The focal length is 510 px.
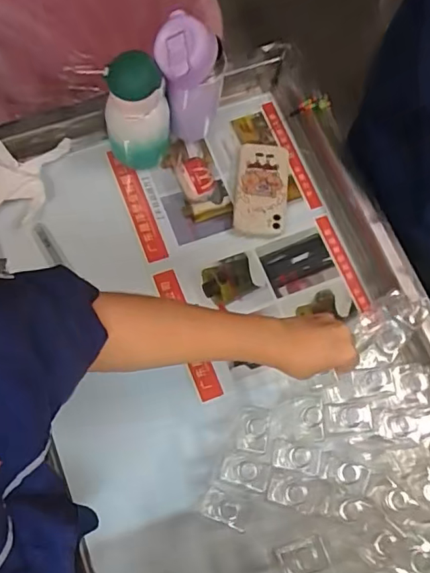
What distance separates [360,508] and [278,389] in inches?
7.41

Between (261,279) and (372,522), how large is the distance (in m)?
0.36

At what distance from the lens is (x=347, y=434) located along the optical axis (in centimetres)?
62.0

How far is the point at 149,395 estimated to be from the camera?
687mm

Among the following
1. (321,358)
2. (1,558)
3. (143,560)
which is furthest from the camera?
(143,560)

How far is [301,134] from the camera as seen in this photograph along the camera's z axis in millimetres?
860

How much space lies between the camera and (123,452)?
0.66 m

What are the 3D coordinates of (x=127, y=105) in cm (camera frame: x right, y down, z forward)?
(-12.0, -23.8, 70.9)

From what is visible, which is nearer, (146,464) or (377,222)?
(146,464)

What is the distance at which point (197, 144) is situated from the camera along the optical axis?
86.6 cm

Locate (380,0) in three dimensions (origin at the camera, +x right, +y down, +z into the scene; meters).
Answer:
(0.477, -0.829, 1.698)

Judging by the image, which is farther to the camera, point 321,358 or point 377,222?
point 377,222

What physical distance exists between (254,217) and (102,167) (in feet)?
0.84

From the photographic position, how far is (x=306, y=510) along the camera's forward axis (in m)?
0.57

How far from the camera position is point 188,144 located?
2.804ft

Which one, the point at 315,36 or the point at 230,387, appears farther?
the point at 315,36

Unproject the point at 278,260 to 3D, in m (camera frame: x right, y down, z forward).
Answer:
(0.093, -0.035, 0.796)

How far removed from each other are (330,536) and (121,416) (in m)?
0.31

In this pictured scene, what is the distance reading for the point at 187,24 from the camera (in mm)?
699

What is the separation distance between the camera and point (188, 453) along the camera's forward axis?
67.2 centimetres

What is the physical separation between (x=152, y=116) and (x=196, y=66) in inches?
3.62

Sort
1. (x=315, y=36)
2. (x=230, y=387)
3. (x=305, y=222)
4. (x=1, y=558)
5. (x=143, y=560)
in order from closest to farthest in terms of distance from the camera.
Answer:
(x=1, y=558) → (x=143, y=560) → (x=230, y=387) → (x=305, y=222) → (x=315, y=36)
